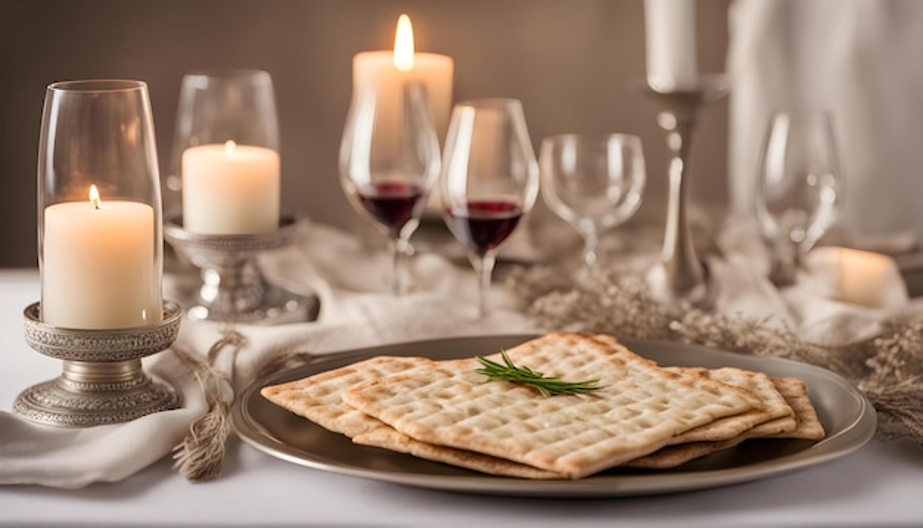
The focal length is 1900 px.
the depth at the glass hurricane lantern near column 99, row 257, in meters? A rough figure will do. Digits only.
1.12
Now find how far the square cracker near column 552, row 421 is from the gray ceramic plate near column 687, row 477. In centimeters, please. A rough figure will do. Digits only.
8
